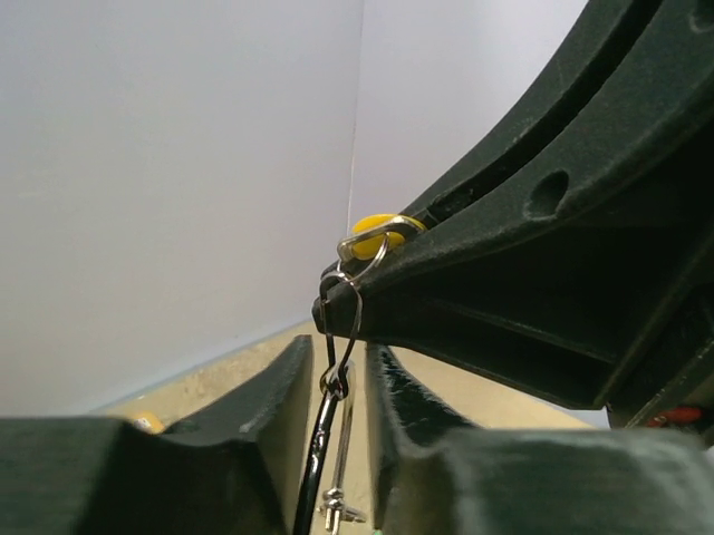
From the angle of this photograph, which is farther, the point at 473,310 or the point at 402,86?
the point at 402,86

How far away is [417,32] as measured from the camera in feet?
2.280

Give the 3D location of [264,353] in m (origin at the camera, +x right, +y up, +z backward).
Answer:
(-0.161, -0.136, -0.717)

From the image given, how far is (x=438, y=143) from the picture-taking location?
0.714 meters

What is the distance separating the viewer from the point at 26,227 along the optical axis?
472mm

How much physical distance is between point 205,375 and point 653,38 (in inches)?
26.77

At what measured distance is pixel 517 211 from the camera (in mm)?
78

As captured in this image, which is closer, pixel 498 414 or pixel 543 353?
pixel 543 353

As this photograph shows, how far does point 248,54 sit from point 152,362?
46.8cm

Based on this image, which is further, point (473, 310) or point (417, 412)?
point (473, 310)

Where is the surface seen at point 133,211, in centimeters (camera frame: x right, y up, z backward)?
(-29.5, 7.7, -55.4)

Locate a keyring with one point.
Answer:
(339, 319)

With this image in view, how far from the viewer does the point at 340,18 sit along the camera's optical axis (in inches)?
28.31

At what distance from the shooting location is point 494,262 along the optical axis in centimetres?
9.5

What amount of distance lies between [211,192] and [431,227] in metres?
0.587

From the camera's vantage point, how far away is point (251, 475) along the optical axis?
45 millimetres

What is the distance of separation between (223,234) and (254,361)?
0.207 m

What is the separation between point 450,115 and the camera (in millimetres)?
690
